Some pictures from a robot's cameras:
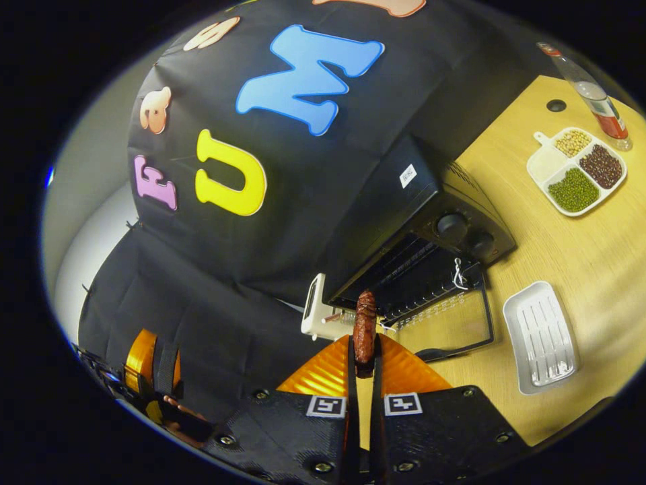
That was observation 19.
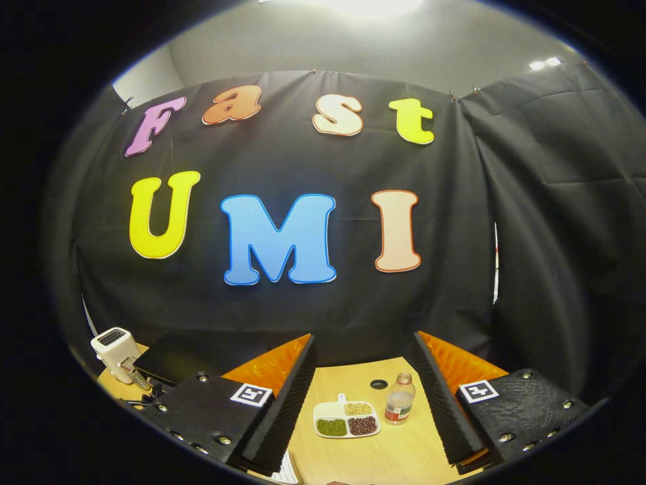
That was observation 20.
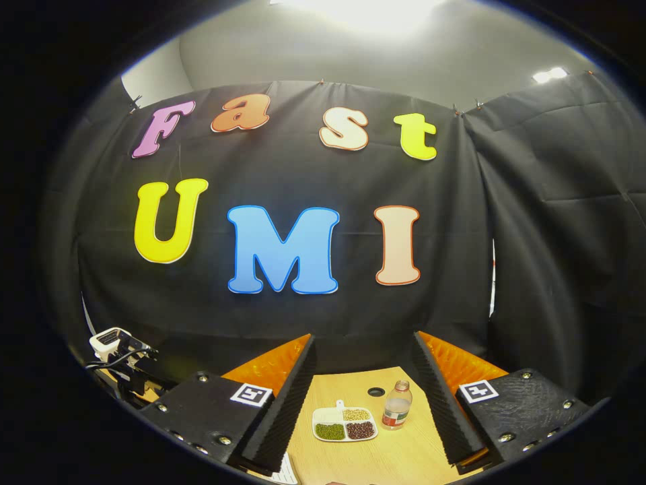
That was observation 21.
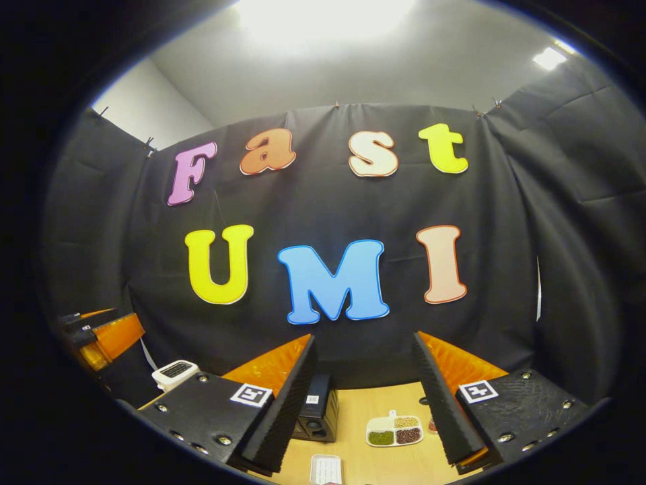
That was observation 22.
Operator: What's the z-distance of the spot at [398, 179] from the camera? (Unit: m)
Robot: 0.664 m
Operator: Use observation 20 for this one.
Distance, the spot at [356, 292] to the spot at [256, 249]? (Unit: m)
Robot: 0.322 m
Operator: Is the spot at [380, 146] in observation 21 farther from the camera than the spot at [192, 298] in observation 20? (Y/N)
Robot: Y
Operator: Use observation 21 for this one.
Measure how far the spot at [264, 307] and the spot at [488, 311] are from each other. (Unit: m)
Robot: 0.764 m
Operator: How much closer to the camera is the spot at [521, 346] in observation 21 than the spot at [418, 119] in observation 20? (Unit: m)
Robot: 0.243 m
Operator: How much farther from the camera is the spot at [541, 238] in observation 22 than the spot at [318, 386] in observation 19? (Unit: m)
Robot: 0.357 m
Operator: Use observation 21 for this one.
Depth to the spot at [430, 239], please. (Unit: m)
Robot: 0.666 m
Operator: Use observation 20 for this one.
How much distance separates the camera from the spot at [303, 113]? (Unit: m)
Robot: 0.607 m
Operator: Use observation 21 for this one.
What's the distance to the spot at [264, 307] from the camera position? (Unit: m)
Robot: 0.600 m
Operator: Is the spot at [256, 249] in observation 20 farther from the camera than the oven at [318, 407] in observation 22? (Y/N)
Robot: Y
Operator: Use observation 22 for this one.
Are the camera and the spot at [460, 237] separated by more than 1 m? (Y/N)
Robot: N
